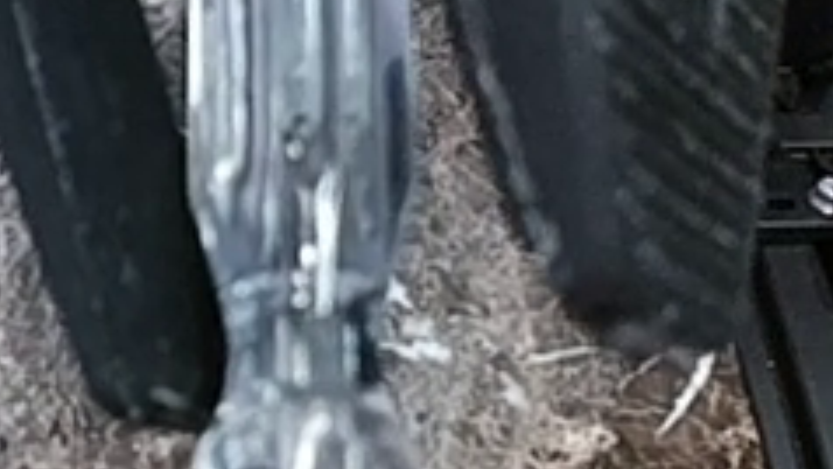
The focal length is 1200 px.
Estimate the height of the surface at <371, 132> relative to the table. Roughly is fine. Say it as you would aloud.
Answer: Twenty-five centimetres
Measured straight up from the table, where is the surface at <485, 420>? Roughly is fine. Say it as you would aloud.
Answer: Zero centimetres
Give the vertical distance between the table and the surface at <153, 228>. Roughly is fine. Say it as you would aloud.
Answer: Twenty-four centimetres
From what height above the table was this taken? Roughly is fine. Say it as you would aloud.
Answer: Thirty centimetres
